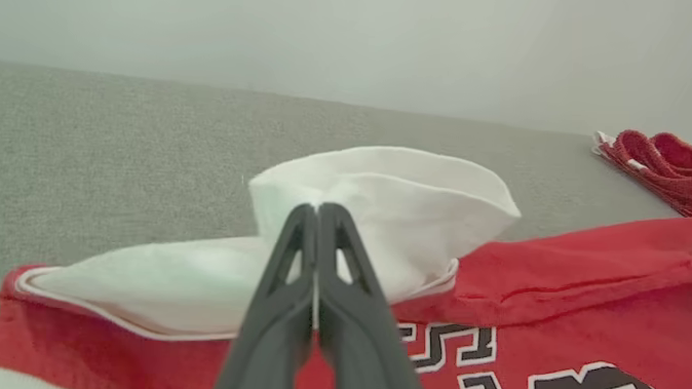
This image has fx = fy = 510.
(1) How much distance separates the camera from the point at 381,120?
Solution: approx. 41.6 cm
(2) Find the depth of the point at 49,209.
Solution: approx. 20.4 cm
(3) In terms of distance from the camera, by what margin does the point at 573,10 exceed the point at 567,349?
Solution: approx. 39.3 cm
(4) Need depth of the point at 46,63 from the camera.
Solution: approx. 43.3 cm
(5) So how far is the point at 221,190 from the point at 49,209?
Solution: approx. 8.0 cm
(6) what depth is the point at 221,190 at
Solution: approx. 25.4 cm
